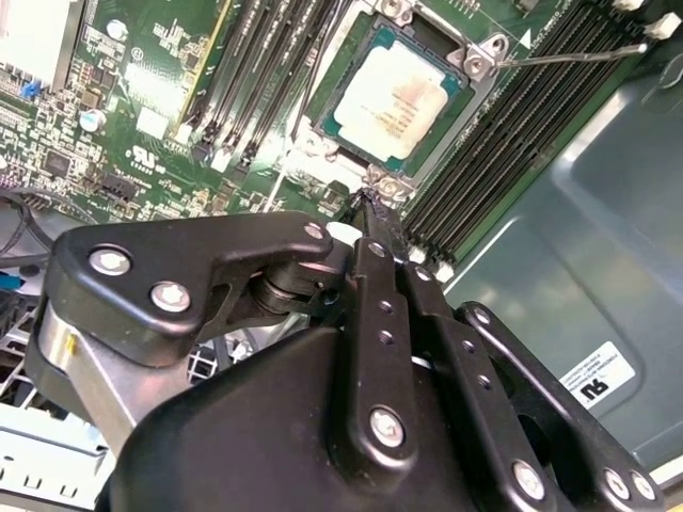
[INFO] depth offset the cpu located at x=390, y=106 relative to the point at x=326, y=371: 12 centimeters.
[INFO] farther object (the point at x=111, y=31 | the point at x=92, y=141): The point at x=92, y=141.
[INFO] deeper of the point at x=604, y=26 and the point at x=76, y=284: The point at x=604, y=26.
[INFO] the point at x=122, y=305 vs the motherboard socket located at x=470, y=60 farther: The motherboard socket located at x=470, y=60.
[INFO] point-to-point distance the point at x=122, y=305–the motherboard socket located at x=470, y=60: 18 centimeters.
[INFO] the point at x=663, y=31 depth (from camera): 17 centimeters.
